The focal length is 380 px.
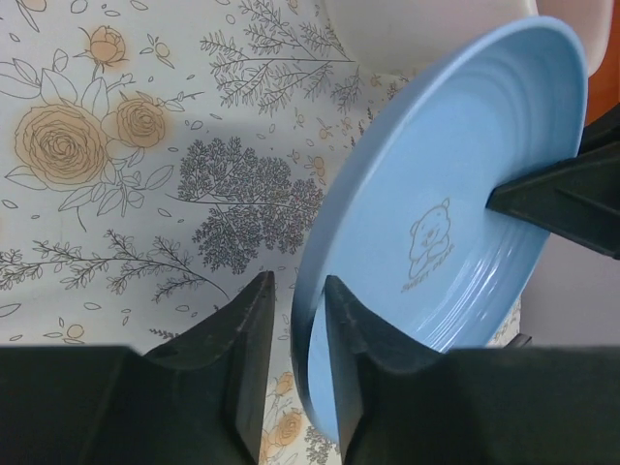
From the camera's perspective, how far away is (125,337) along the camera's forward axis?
0.21m

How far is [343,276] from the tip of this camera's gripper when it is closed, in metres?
0.02

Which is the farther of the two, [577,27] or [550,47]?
[577,27]

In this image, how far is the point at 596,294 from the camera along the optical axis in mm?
674

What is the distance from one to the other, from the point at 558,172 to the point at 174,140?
0.709 ft

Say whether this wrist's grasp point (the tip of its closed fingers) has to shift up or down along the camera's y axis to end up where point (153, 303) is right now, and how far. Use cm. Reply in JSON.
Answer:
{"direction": "down", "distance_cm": 2.1}

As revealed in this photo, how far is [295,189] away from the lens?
0.29 m

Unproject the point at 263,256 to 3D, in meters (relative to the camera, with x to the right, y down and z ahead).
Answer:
(-0.028, 0.014, 0.273)

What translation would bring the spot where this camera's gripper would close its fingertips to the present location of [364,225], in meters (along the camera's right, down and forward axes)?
(0.026, -0.022, 0.003)

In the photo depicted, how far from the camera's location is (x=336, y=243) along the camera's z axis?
11.4 centimetres

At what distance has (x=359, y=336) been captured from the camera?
0.08 m

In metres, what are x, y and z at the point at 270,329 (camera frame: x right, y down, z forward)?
(-0.011, 0.034, 0.138)

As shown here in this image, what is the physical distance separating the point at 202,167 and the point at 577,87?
199mm

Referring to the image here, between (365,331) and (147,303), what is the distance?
6.53 inches

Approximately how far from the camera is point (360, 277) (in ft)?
0.55

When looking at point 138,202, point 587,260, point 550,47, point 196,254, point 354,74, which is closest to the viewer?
point 550,47

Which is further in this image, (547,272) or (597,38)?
(547,272)

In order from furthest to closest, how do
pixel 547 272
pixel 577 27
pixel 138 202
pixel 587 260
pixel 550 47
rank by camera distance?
pixel 547 272
pixel 587 260
pixel 577 27
pixel 138 202
pixel 550 47

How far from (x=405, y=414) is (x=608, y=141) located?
0.793 feet

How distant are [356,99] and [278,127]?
0.10 metres

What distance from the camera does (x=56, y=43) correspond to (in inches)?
6.97

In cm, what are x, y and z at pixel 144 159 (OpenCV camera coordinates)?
(-8.7, -4.3, 21.0)

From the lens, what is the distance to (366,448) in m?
0.07

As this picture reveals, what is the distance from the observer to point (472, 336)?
24.1cm

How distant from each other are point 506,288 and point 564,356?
23.6 cm

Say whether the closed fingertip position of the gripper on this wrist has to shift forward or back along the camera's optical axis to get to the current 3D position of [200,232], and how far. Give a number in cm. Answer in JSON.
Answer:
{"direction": "forward", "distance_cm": 8.7}

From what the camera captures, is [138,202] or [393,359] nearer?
[393,359]
